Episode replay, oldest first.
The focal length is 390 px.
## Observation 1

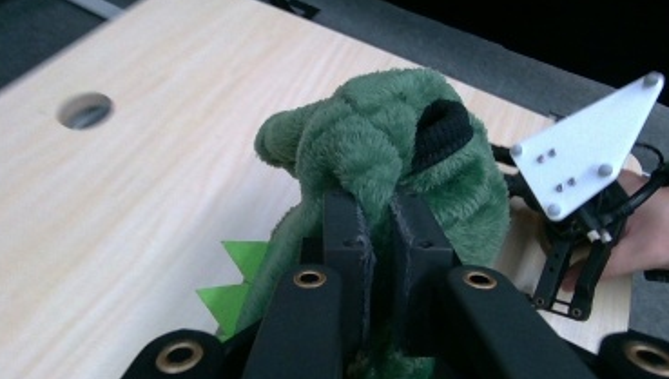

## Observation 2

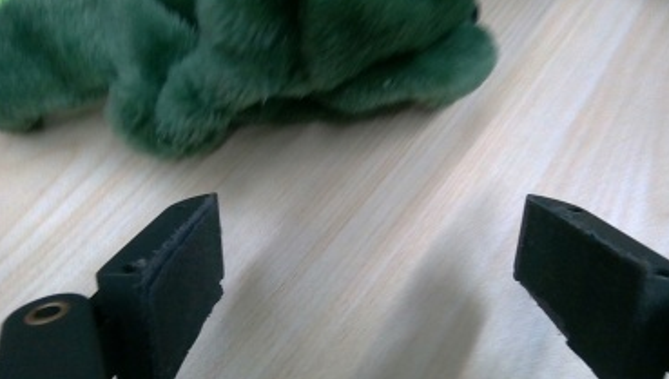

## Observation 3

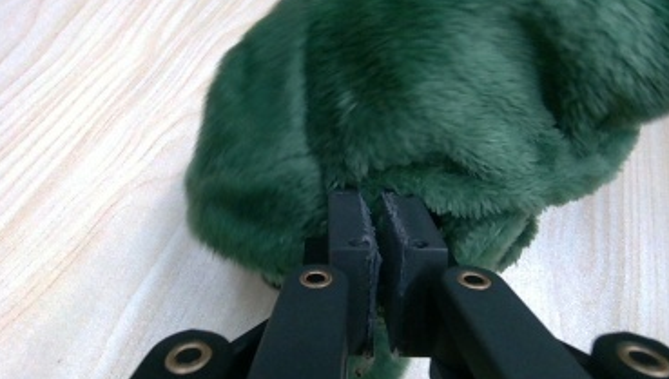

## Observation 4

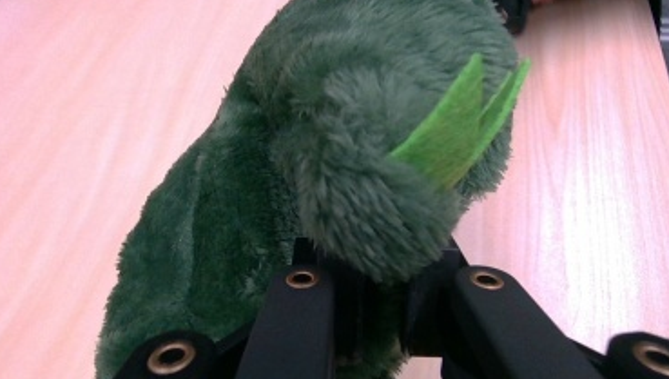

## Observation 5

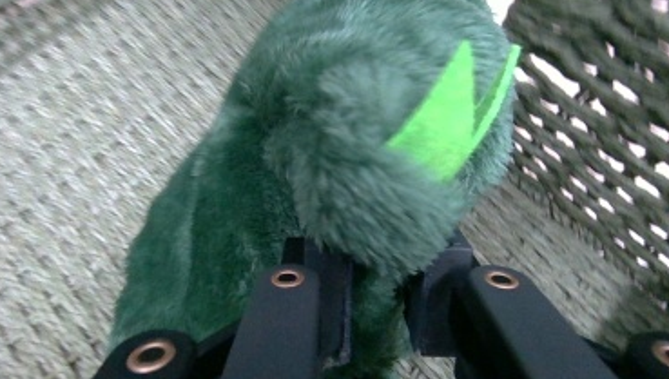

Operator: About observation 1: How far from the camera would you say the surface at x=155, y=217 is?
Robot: 327 mm
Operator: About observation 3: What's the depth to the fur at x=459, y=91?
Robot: 91 mm
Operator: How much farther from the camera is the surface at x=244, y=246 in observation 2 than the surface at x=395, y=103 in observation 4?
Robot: 44 mm
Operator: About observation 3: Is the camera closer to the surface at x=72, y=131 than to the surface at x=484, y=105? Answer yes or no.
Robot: no
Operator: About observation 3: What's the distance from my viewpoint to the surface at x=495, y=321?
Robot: 60 mm
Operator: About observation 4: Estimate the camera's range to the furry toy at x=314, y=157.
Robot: 76 mm
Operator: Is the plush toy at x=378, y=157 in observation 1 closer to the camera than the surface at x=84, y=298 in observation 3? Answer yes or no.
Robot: yes
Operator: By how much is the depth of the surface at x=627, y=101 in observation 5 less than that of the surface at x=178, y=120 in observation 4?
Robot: 176 mm
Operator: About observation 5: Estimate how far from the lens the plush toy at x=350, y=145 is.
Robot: 73 mm
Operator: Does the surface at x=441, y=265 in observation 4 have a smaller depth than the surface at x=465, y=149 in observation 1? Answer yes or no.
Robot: yes
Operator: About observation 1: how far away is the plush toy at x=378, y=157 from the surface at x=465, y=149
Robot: 37 mm
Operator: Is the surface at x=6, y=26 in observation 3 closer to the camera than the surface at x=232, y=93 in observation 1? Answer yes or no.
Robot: yes
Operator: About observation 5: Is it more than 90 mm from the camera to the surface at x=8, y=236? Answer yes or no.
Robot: yes
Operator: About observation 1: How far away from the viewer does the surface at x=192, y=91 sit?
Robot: 408 mm
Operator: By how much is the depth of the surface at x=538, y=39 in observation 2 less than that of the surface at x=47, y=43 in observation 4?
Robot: 200 mm
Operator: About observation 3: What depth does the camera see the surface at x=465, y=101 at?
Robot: 86 mm
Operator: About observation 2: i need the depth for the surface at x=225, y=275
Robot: 116 mm
